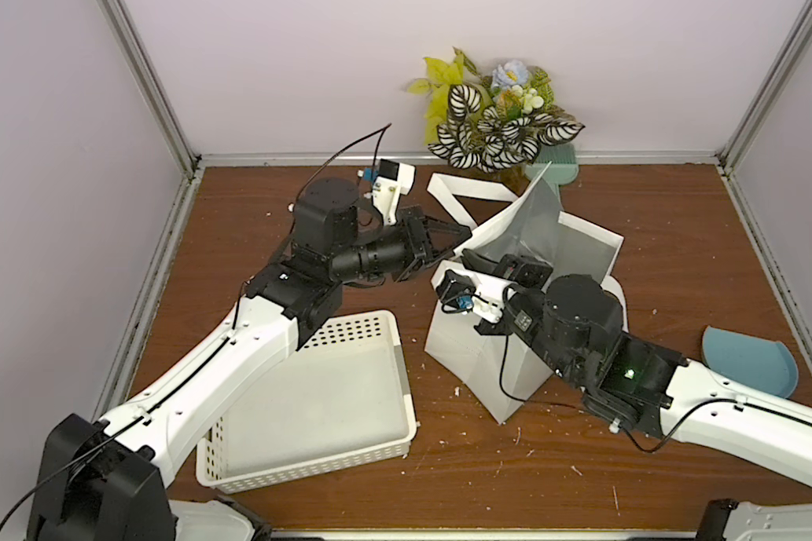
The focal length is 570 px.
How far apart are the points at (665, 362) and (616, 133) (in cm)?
75.4
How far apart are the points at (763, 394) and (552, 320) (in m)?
0.187
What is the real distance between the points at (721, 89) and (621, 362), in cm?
77.6
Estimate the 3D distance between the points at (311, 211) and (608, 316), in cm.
30.4
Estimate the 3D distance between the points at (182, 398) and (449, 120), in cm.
60.9
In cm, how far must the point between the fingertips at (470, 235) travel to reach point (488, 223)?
3.6
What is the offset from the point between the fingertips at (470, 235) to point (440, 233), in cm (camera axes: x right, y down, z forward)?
-3.8, -0.3, -0.6
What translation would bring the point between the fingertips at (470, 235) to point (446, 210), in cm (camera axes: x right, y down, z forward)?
-3.0, -3.2, 3.0
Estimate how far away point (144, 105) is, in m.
1.114
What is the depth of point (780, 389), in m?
0.911
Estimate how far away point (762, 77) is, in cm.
109.6
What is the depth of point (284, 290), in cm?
58.2
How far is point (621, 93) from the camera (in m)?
1.129
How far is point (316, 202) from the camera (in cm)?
59.0
